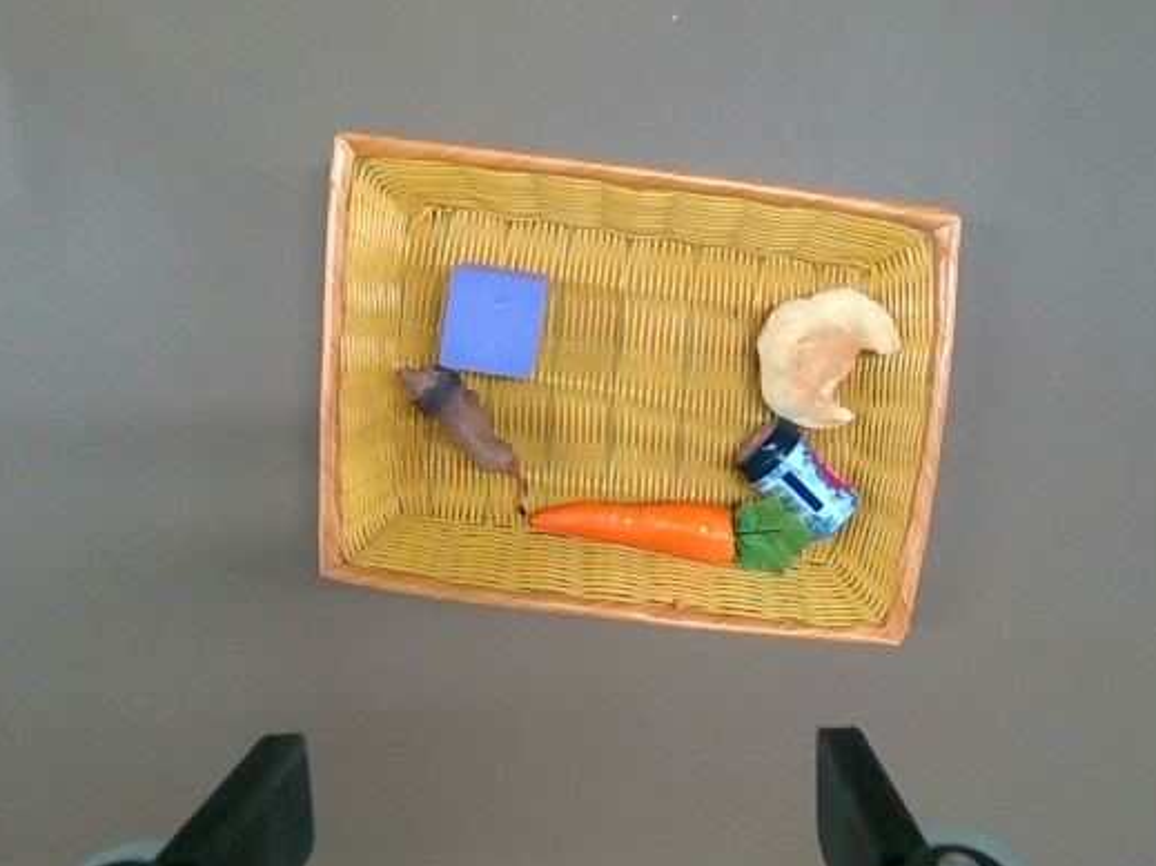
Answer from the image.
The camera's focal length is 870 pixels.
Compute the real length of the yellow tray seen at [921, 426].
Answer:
39 cm
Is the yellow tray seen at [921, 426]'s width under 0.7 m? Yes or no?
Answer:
Yes
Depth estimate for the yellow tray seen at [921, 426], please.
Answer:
56 cm
